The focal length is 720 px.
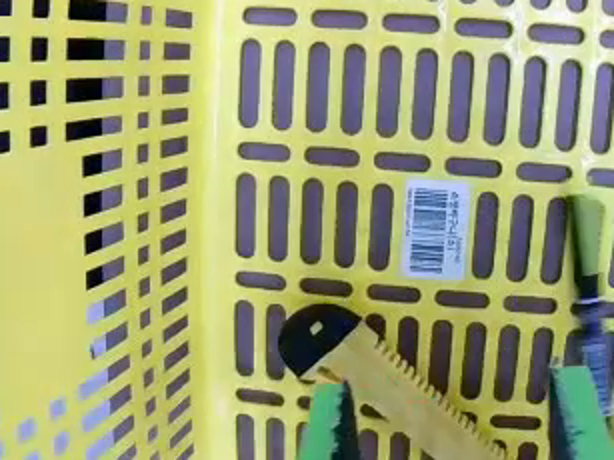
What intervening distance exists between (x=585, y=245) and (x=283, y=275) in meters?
0.12

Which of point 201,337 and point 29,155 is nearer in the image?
point 29,155

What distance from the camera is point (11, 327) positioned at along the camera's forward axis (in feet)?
0.64

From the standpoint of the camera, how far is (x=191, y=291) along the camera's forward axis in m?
0.30

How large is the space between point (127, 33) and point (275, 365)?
6.09 inches

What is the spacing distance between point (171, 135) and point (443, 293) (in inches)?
4.91

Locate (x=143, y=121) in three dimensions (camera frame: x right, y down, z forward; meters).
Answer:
(-0.059, -0.038, 0.250)

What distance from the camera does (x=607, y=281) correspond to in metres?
0.27

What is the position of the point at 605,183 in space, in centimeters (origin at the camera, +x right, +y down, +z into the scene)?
(11.7, -1.9, 26.8)

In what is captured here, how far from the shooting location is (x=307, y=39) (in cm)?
27.8

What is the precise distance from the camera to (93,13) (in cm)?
21.3

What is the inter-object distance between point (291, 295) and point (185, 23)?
119 mm

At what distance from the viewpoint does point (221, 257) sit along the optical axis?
305mm

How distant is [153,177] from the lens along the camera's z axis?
0.856 feet

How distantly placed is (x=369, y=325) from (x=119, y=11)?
0.16 metres

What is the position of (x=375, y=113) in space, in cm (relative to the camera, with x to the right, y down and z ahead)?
(2.6, -4.6, 27.9)

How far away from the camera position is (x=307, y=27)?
0.911 ft

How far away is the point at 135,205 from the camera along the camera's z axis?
0.25m

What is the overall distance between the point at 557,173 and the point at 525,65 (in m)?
0.04

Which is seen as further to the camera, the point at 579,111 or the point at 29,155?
the point at 579,111

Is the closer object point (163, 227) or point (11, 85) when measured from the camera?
point (11, 85)
